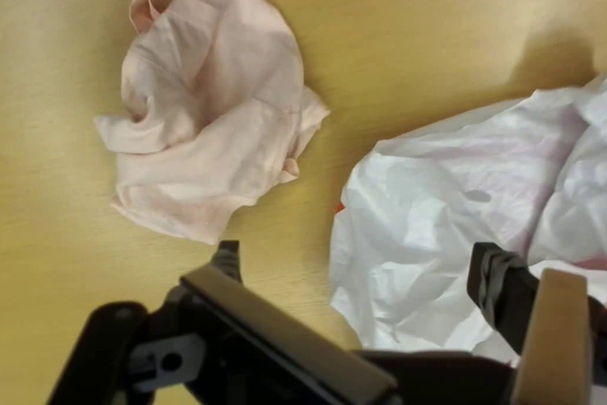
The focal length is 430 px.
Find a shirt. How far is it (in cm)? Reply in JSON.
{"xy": [215, 112], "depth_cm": 41.9}
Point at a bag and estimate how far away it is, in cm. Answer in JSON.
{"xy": [414, 234], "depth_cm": 39.5}
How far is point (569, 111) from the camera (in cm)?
35.6
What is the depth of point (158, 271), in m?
0.524
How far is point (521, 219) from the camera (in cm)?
39.2
